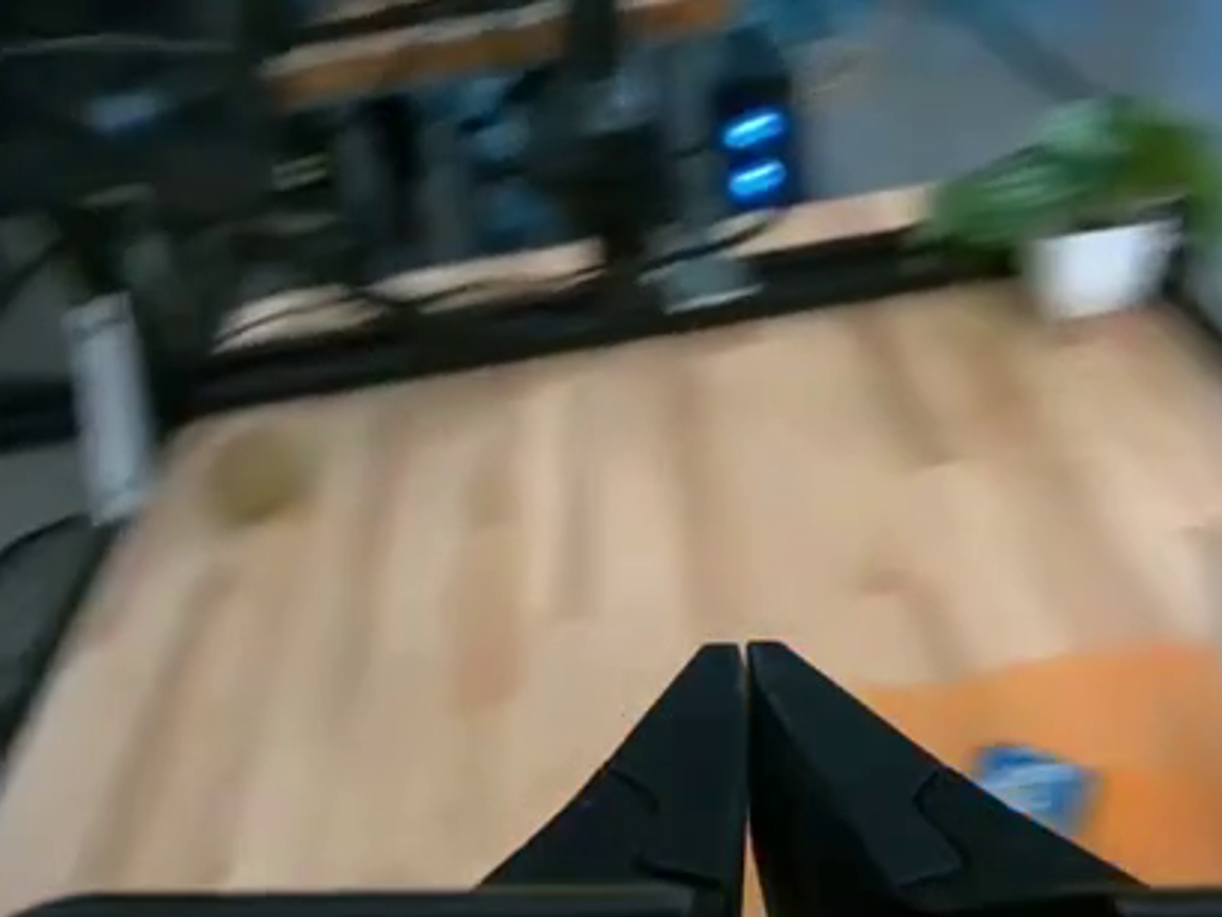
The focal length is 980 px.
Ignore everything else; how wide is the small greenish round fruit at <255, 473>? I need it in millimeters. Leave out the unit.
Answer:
61
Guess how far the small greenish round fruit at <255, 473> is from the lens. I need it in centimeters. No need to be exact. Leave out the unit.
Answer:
62
